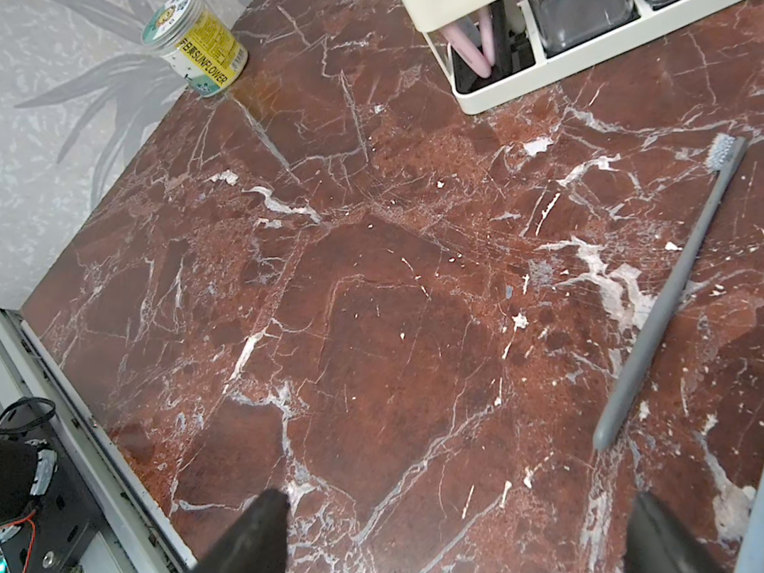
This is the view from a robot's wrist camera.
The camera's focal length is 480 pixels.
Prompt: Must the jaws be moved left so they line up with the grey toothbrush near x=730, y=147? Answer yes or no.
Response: no

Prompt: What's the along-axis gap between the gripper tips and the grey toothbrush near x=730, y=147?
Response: approximately 21 centimeters

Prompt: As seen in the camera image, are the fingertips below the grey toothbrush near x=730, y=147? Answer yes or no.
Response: yes

